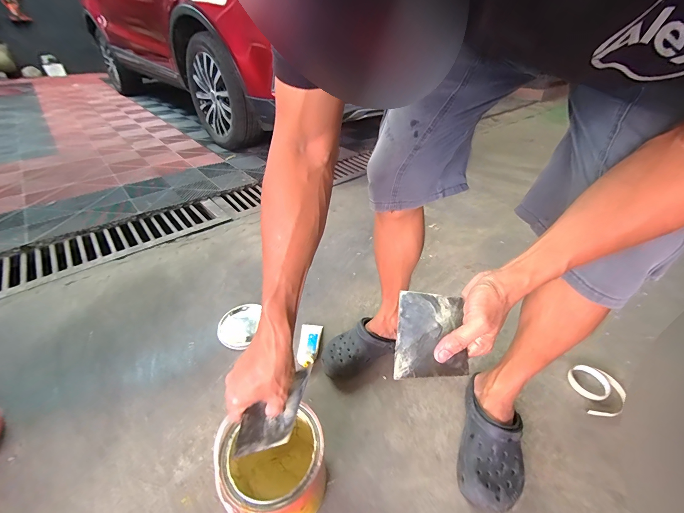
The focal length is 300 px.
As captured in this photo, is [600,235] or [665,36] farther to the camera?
[600,235]

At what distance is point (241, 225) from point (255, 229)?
0.09 meters

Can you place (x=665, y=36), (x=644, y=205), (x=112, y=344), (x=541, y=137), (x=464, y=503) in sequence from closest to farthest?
(x=665, y=36)
(x=644, y=205)
(x=464, y=503)
(x=112, y=344)
(x=541, y=137)

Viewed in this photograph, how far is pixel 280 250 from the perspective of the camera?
1.146 feet

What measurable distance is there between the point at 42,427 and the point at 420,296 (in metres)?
0.81

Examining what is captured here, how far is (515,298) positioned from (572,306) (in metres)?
0.17

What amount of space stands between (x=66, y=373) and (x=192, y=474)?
1.371 feet

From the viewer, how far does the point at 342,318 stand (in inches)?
33.92

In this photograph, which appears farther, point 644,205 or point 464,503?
point 464,503

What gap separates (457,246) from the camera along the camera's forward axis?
115.7 centimetres

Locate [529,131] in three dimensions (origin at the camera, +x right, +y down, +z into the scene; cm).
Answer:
(134.0, -89.2, 211.5)

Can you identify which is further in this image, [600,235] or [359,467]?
[359,467]

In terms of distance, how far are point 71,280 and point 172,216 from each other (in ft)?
1.66

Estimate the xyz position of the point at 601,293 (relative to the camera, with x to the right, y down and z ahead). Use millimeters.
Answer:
(344, 49, 394)

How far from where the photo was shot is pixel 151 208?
4.578ft

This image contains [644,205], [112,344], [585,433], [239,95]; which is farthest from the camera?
[239,95]

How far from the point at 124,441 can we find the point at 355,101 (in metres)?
0.78

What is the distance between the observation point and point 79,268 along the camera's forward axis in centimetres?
105.3

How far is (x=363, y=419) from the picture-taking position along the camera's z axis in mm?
652

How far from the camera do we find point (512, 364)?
56.5 cm

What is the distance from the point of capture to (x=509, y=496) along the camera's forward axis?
51.4 cm

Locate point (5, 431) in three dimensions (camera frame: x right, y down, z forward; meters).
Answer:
(-0.679, 0.354, 0.599)

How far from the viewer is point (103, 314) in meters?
0.86
